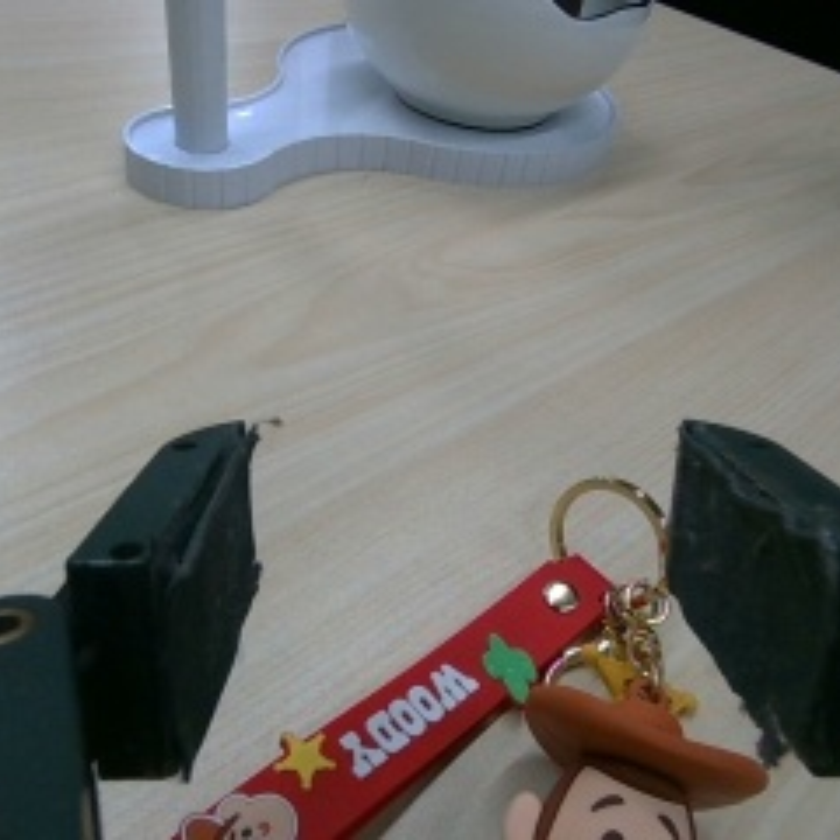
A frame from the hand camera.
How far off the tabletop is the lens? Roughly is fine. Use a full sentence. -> The lens's height over the tabletop is 14 centimetres.
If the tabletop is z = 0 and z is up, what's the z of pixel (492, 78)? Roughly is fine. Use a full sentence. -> Pixel (492, 78) is 4 centimetres above the tabletop.
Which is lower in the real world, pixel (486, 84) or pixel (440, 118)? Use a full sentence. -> Of pixel (486, 84) and pixel (440, 118), pixel (440, 118) is lower.
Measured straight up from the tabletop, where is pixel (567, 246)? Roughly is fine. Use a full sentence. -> Pixel (567, 246) is 0 centimetres above the tabletop.
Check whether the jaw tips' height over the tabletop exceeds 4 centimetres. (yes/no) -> yes
